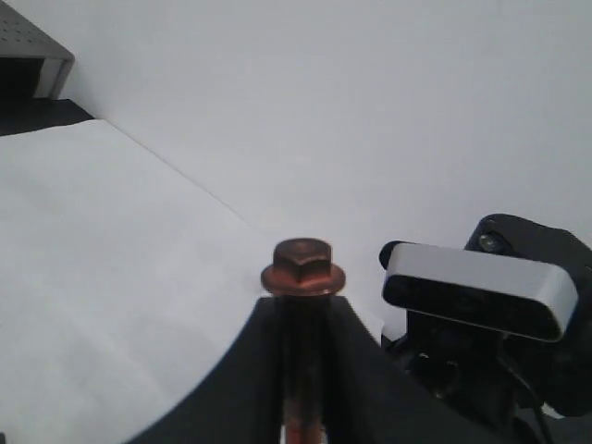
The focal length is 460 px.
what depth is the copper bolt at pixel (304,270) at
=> 103mm.
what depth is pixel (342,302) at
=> 109mm.
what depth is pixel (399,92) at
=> 619mm.
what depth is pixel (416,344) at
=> 221mm.
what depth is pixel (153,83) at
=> 721mm.
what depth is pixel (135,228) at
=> 580mm.
